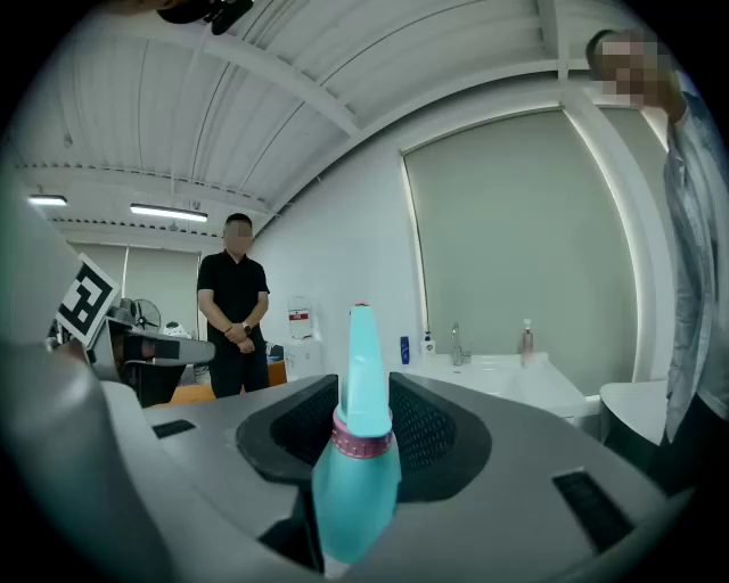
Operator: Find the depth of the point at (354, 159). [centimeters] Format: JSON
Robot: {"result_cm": 154.2}
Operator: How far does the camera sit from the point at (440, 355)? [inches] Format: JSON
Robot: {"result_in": 40.6}
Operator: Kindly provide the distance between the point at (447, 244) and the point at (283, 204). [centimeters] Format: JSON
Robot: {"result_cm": 228.1}
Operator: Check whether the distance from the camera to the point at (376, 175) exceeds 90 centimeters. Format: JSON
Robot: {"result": true}
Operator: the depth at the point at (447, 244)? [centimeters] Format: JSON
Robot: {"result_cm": 114.4}
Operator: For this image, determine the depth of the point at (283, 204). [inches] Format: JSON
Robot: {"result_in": 87.6}
